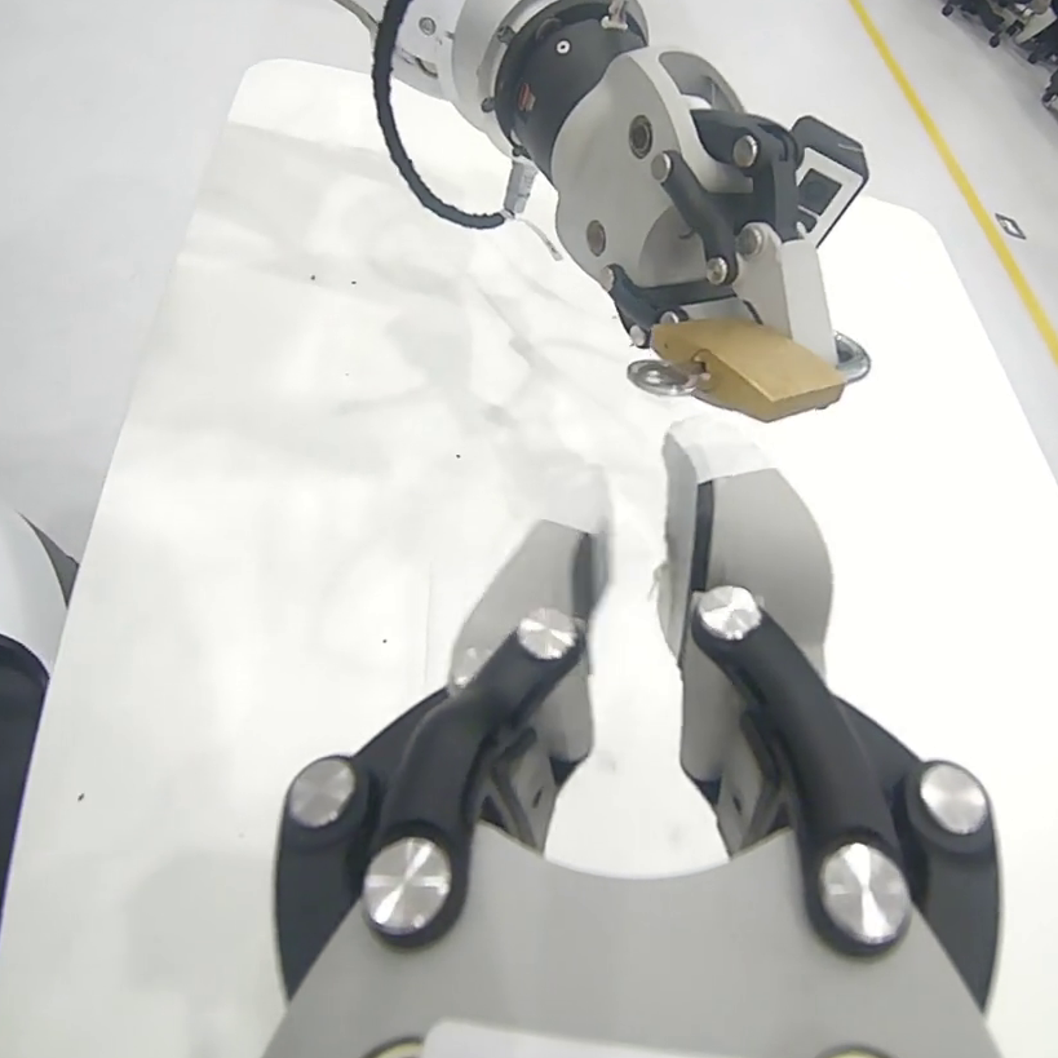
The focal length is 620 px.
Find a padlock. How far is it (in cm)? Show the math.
Location: (744, 371)
Edge pixels: (656, 333), (838, 400)
Span in the image = sqrt((838 - 656)^2 + (400 - 333)^2) = 194 px
Actual span: about 5.3 cm
Distance from the camera = focal length * actual span / span in the image = 620 * 5.3 / 194 = 16.9 cm
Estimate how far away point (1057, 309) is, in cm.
216.0
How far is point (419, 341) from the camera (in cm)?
34.1
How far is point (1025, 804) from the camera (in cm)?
31.4
